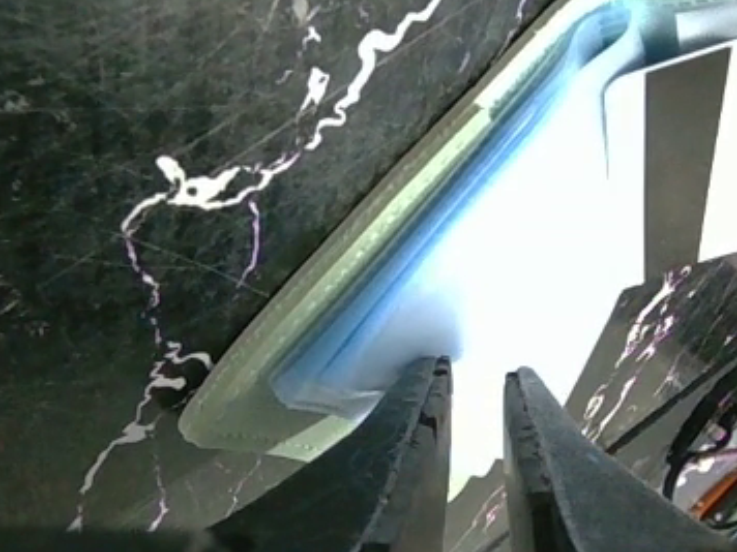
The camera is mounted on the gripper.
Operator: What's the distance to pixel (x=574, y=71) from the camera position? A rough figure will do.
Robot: 121 millimetres
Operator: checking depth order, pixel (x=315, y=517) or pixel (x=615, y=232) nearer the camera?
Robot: pixel (x=315, y=517)
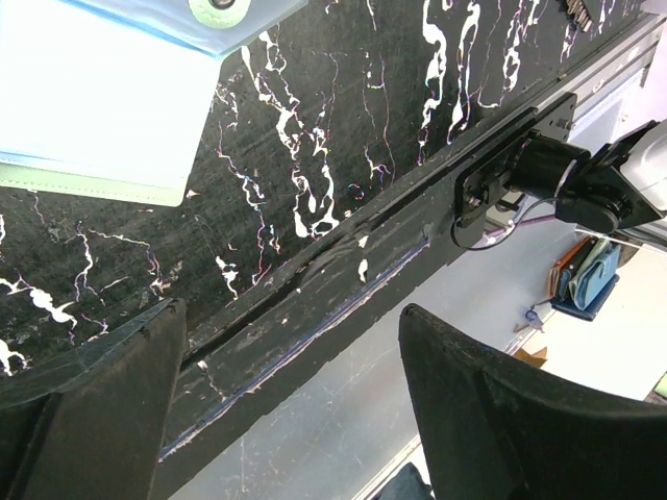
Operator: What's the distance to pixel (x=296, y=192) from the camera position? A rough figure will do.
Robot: 315 millimetres
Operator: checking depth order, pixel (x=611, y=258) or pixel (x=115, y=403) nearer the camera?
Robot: pixel (x=115, y=403)
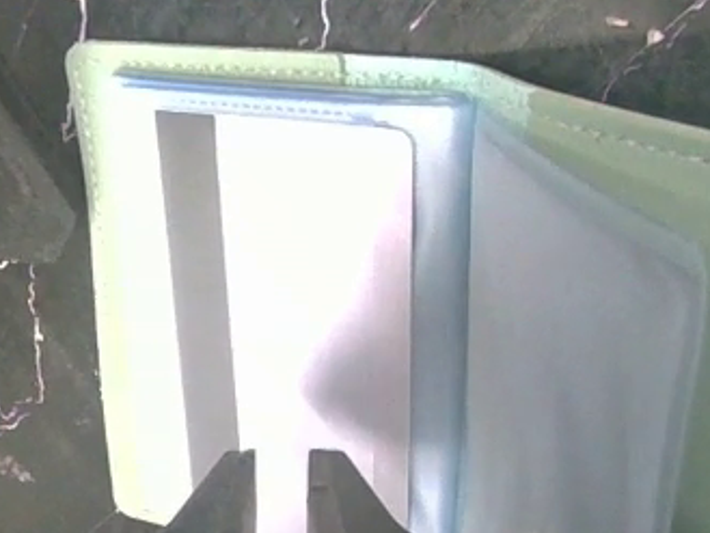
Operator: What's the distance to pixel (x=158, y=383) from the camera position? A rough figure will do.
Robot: 189 millimetres
